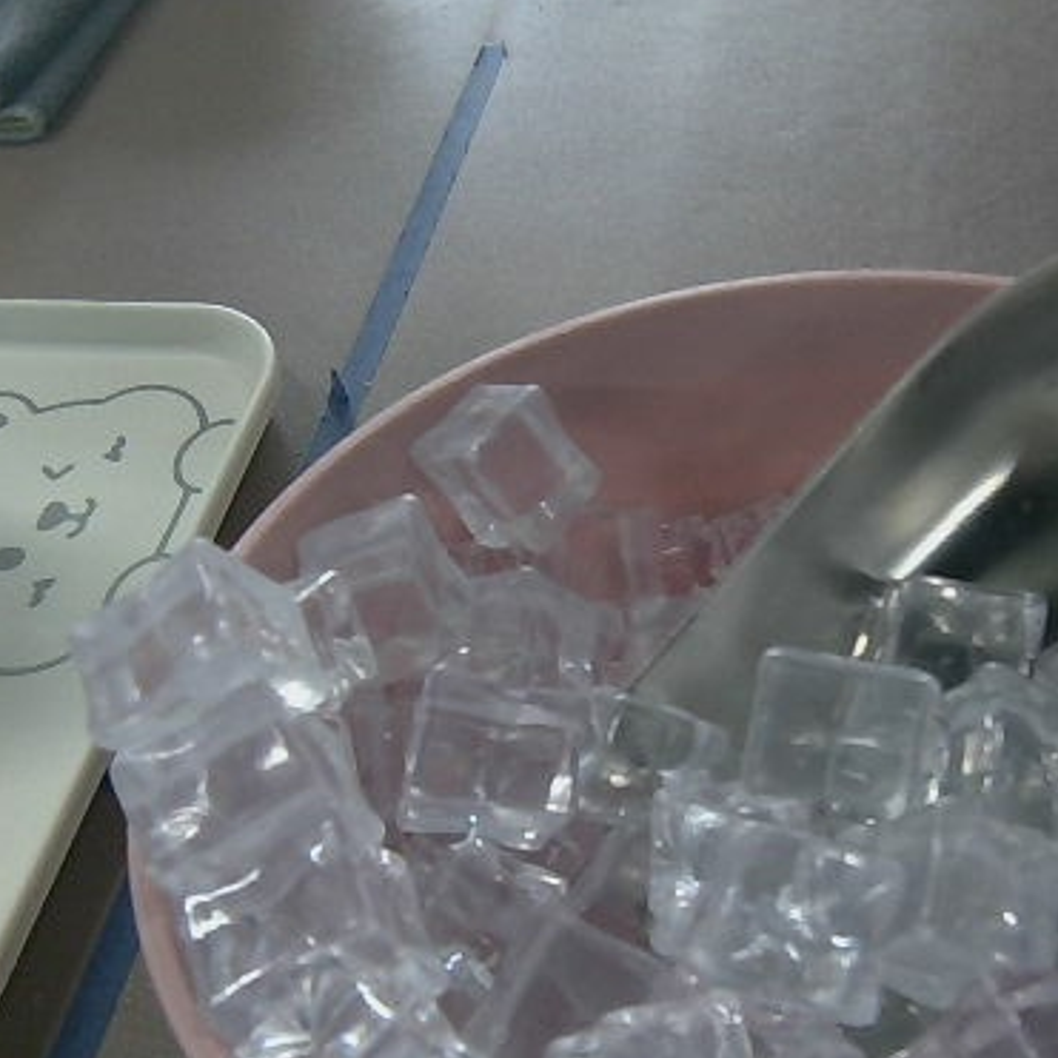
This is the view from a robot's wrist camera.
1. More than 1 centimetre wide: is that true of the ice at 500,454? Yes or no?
Yes.
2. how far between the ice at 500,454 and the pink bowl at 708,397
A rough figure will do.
5 centimetres.
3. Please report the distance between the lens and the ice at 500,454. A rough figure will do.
24 centimetres.
